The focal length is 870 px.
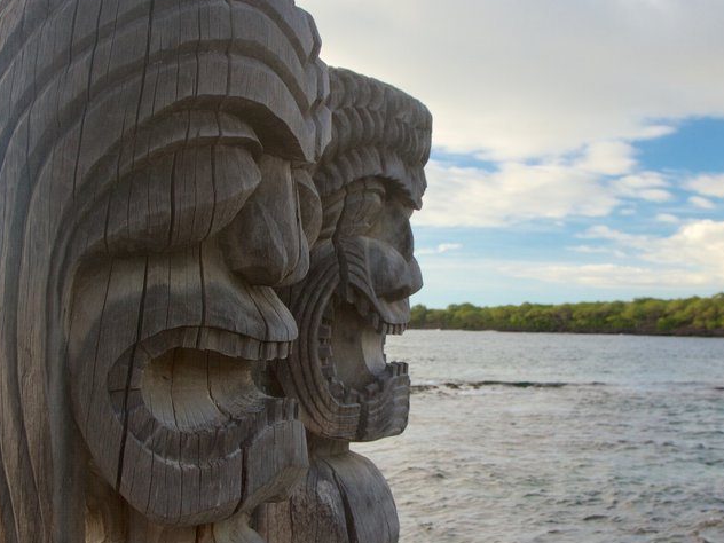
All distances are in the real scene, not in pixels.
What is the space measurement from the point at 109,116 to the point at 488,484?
31.7 feet

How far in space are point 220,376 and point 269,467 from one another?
28 centimetres

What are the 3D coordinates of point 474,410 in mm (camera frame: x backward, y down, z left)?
(-19552, 3143, -2552)

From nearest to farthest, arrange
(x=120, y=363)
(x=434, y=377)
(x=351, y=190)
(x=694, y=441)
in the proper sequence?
(x=120, y=363)
(x=351, y=190)
(x=694, y=441)
(x=434, y=377)

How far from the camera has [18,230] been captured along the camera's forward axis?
203cm

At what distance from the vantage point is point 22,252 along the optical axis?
2.03 m

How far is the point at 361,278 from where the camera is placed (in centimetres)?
333

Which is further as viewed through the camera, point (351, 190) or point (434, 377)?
point (434, 377)

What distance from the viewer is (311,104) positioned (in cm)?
232

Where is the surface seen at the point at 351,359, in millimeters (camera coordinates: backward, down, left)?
(-3432, 345, 41)

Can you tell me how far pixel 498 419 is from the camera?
1786cm

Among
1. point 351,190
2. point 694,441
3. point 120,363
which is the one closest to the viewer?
point 120,363

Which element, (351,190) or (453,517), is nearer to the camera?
(351,190)

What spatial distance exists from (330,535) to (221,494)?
4.03 feet

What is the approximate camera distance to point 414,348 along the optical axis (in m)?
61.1

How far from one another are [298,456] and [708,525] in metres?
8.19

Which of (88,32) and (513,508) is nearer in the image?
(88,32)

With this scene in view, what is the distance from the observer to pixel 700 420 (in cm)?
1807

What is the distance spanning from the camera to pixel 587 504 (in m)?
9.88

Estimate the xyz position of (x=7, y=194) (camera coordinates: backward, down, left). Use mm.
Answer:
(-2053, -179, 817)

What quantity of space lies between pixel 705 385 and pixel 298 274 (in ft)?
93.5

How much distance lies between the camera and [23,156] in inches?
79.9

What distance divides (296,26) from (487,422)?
15.8 meters
